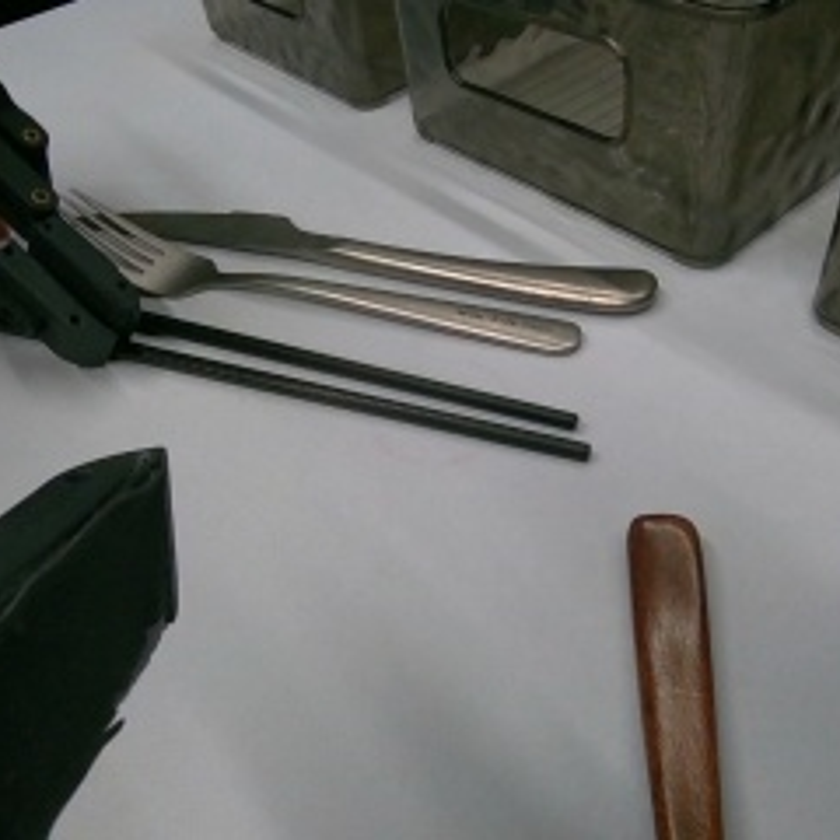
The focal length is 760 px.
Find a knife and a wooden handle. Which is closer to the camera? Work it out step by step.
Knife: pixel (572, 288), depth ≈ 23.0 cm
Wooden handle: pixel (670, 586), depth ≈ 16.0 cm
Depths: 16.0 < 23.0
Closer to the camera: wooden handle
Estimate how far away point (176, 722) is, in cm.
16.1
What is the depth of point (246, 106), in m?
0.360
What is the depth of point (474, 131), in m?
0.283
